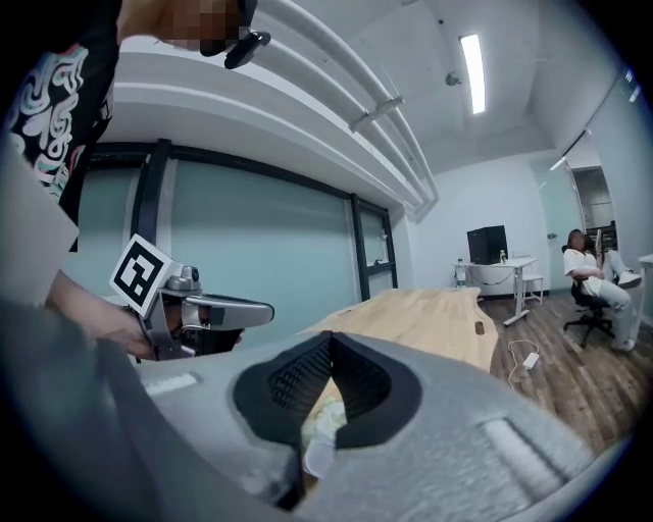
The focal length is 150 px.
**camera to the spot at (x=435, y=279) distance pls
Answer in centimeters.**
266.0 cm

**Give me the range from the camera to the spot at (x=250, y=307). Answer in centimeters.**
16.2 cm

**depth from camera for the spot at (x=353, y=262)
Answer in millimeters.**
1677 mm

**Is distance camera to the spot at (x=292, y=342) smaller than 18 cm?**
Yes

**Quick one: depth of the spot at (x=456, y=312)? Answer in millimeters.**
598 mm

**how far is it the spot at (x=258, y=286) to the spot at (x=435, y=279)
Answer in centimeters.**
306.1 cm

